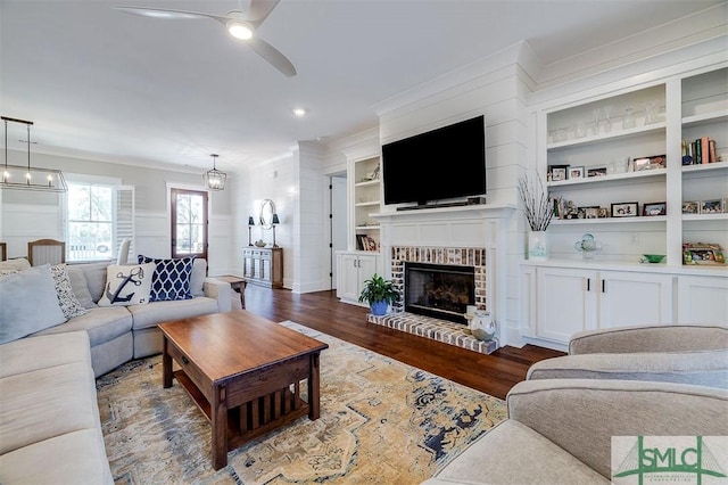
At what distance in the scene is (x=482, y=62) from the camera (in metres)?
3.14

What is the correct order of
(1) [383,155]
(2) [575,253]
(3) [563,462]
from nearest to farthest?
(3) [563,462]
(2) [575,253]
(1) [383,155]

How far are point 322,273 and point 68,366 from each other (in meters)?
4.77

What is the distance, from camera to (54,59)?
3.04 meters

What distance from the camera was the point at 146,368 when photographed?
258cm

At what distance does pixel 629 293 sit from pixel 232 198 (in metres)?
8.32

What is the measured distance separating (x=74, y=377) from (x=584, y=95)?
14.1ft

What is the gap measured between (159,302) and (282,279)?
3.62 metres

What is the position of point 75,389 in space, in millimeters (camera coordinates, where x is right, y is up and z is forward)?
(-1294, -661, 1376)

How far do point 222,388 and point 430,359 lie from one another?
185 centimetres

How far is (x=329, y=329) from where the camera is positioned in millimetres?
3664

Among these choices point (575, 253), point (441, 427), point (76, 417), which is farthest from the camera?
point (575, 253)

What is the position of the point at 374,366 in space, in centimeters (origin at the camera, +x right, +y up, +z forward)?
(9, -106, 262)

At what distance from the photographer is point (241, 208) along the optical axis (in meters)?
8.01

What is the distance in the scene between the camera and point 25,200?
18.3 ft

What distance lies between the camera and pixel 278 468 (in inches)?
58.5

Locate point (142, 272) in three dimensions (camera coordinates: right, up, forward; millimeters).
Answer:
(-2184, -298, 3027)

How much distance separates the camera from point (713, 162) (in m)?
2.41

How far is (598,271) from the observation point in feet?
8.88

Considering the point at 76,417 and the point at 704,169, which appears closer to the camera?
the point at 76,417

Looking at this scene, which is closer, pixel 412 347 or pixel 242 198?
pixel 412 347

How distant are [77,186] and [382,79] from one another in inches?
259
